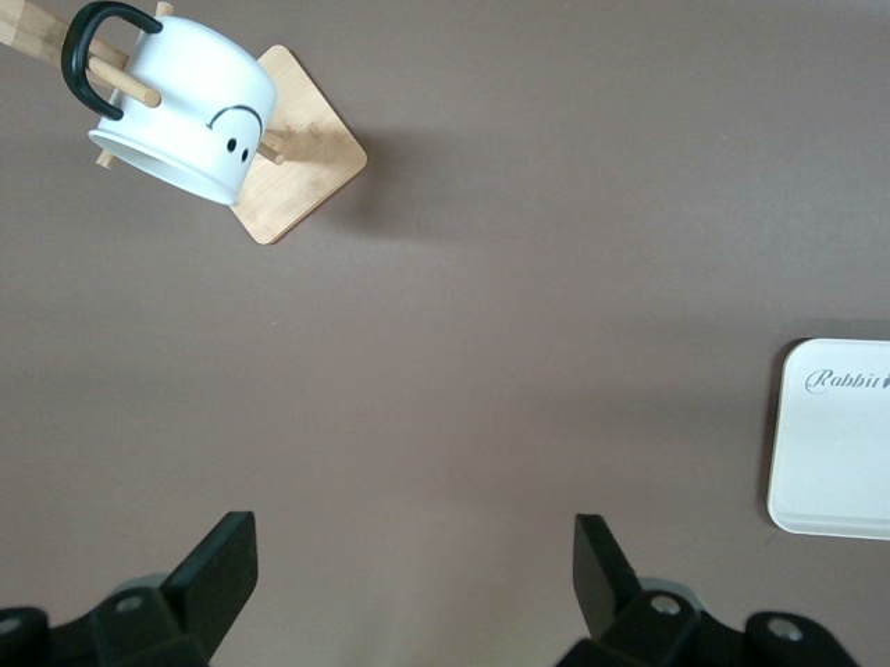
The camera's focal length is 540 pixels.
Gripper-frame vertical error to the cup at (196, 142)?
0.167 meters up
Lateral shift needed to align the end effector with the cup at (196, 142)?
0.143 meters to the left
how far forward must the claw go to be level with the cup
0.175 meters
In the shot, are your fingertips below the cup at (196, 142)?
yes
